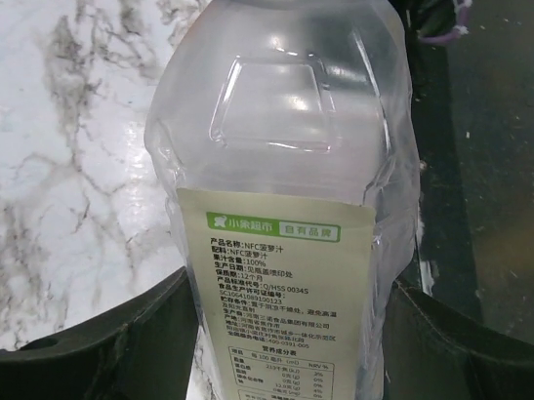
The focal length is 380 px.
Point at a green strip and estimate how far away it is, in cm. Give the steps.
Position in the image: (247, 224)
Opposite edges: (207, 220), (340, 234)
Span in the image = √((340 - 207)² + (234 - 220)²) = 134 px
Real span ≈ 3.5 cm
Depth = focal length · real span / span in the image = 380 · 3.5 / 134 = 9.9 cm
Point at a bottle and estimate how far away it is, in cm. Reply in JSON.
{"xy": [281, 100], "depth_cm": 9.0}
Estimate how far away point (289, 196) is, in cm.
9.4
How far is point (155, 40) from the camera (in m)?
0.336
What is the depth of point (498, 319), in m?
0.379
